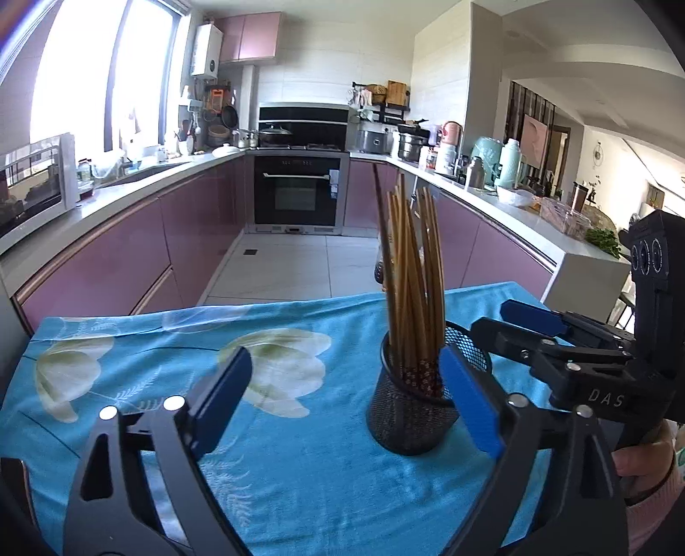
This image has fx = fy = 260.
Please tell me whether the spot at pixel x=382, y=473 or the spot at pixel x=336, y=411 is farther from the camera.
spot at pixel x=336, y=411

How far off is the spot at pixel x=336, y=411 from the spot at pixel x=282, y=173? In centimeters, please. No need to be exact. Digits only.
223

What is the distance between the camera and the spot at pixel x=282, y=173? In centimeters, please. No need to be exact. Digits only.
213

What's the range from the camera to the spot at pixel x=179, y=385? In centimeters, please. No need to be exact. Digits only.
22

